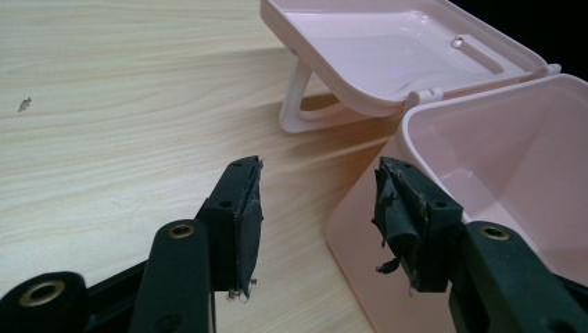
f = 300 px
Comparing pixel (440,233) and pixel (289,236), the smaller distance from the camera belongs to pixel (440,233).
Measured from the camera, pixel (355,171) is 29.1cm away.
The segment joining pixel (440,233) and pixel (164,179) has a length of 21.0cm.
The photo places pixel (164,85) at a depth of 28.7cm.
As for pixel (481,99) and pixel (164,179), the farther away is pixel (164,179).
